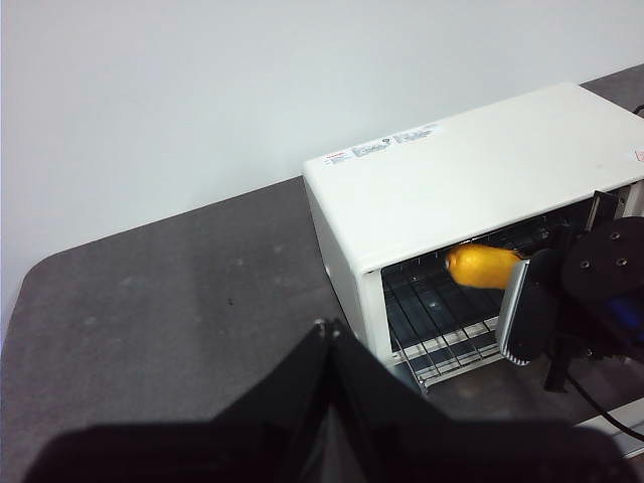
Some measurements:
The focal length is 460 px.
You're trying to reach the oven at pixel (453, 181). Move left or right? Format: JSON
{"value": "right"}
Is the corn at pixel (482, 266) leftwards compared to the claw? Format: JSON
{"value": false}
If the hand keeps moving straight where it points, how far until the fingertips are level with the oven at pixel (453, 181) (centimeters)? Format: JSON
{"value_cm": 34.1}
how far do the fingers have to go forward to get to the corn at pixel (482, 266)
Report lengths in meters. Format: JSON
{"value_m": 0.251}
